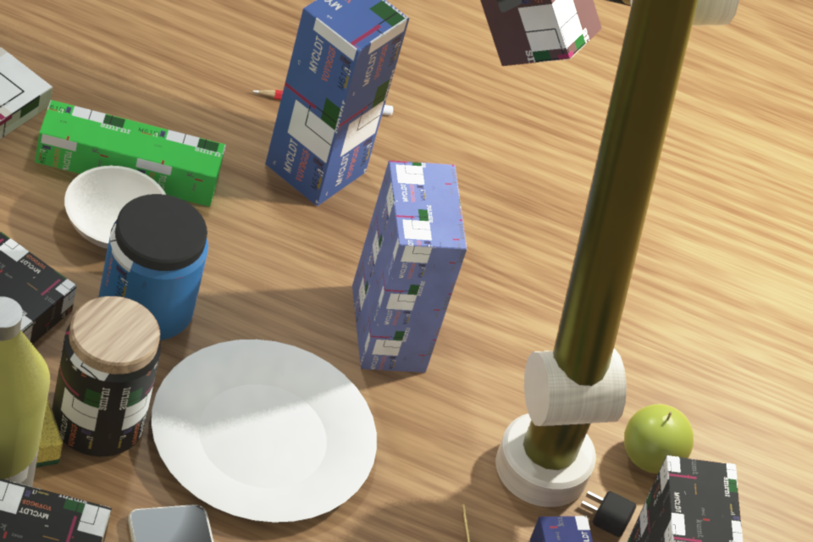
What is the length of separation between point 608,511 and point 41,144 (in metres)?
0.631

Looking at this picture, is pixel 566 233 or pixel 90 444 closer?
pixel 90 444

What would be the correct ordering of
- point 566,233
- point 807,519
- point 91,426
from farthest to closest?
1. point 566,233
2. point 807,519
3. point 91,426

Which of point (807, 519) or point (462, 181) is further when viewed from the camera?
point (462, 181)

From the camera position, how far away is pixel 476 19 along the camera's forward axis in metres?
2.853

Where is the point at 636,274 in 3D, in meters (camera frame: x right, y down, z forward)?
(0.221, 0.004, 2.665)

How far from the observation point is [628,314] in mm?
2629

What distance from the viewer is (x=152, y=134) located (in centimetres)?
259.8

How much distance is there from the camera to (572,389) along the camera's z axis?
2.359 meters

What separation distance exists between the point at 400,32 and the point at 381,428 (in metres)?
0.363

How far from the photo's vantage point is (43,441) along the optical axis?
235.6cm

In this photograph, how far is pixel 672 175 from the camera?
276.3 centimetres

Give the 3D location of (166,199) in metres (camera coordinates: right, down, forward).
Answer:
(-0.213, -0.063, 2.453)

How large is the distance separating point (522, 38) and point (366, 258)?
0.808 feet

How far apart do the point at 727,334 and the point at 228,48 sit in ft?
1.870

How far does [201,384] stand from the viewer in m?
2.457

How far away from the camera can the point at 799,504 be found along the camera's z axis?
8.269 ft
